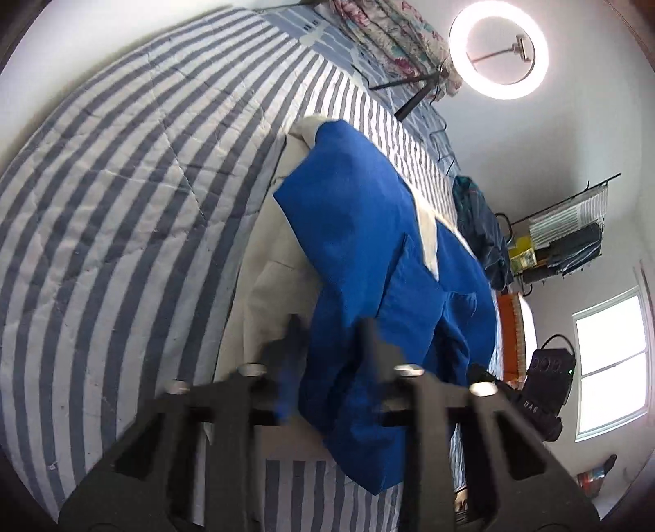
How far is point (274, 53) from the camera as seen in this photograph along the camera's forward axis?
0.933ft

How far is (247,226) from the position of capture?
0.181 metres

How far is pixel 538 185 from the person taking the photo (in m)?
1.704

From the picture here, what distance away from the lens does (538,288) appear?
2532 mm

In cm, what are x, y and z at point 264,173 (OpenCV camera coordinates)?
(-5.5, -7.5, 20.6)

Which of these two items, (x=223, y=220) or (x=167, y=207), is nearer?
(x=167, y=207)

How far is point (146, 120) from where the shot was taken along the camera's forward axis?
5.40 inches

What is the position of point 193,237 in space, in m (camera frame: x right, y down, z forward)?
(-0.088, -0.015, 0.148)

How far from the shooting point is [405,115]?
0.521 meters

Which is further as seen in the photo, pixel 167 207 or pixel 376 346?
pixel 167 207

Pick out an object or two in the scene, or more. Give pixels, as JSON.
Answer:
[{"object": "blue garment", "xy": [360, 229]}, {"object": "wire rack", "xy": [568, 229]}]

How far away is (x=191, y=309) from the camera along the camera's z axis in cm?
13.5

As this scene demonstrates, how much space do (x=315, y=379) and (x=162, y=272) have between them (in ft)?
0.352

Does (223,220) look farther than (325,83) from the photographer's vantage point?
No

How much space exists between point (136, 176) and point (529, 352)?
2.435 m

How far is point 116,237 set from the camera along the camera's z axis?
0.365 feet

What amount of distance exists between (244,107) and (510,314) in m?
2.123

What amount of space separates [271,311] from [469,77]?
0.623 m
